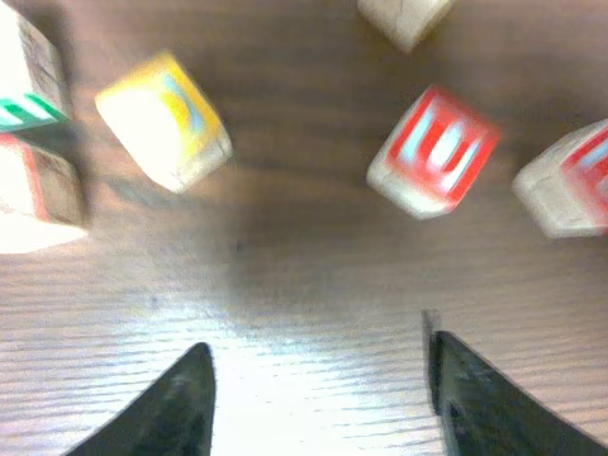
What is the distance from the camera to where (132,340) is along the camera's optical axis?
0.156 metres

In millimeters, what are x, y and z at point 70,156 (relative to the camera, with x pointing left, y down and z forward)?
(89, -27, 158)

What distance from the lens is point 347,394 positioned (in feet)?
0.521

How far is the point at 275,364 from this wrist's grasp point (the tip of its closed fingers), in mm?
67

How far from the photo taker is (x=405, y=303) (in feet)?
0.533

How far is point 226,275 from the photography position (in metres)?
0.159

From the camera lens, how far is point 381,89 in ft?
0.549

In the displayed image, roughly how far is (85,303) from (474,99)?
0.573ft

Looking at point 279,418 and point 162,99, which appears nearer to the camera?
point 162,99

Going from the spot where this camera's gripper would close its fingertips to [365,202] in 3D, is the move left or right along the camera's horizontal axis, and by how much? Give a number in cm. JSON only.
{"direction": "right", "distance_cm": 2.3}

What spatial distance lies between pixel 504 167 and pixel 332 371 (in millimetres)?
109

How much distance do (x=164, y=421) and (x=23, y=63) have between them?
127mm

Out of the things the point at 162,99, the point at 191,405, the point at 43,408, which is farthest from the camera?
the point at 43,408

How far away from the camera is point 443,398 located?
8.8 centimetres

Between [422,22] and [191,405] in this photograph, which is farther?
[422,22]

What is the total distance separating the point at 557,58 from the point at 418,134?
92mm

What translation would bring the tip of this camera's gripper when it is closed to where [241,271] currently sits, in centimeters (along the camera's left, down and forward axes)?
(2.6, -1.8, 6.4)

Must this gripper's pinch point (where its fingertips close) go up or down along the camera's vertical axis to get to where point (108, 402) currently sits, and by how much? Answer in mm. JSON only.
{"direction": "down", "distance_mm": 30}

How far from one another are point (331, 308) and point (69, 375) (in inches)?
3.96

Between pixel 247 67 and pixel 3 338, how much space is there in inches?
5.42

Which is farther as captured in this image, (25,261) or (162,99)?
(25,261)

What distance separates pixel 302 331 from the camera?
0.159 m

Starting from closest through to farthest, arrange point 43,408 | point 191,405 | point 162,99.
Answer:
point 191,405
point 162,99
point 43,408

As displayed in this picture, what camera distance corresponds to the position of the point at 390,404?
0.160 meters

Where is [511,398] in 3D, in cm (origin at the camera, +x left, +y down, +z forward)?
(-3.3, 2.7, 6.5)

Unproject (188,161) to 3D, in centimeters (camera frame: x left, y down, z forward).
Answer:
(3.9, -2.2, 14.0)

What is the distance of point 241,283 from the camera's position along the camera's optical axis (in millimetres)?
159
